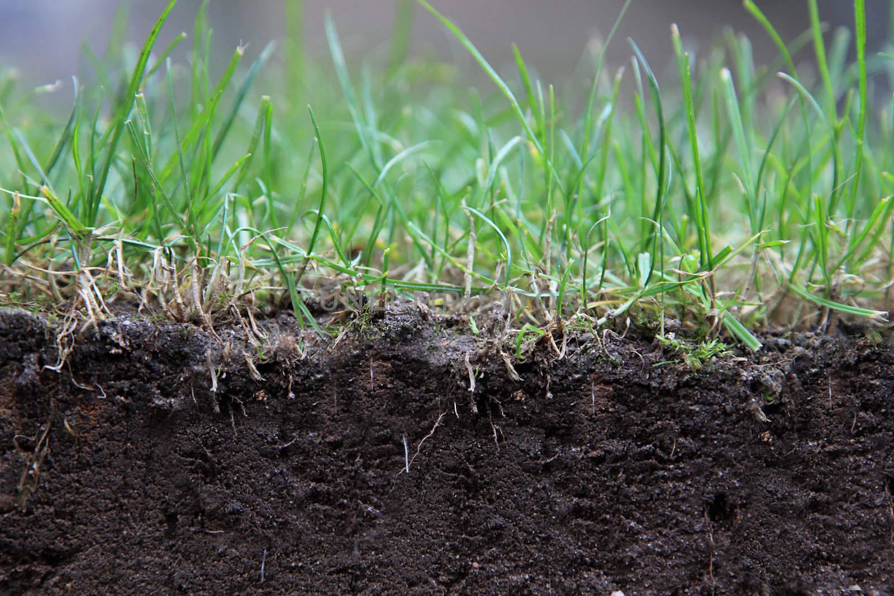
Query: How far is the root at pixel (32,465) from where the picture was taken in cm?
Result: 12.1 centimetres.
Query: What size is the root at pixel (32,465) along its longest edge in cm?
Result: 1.8 centimetres.
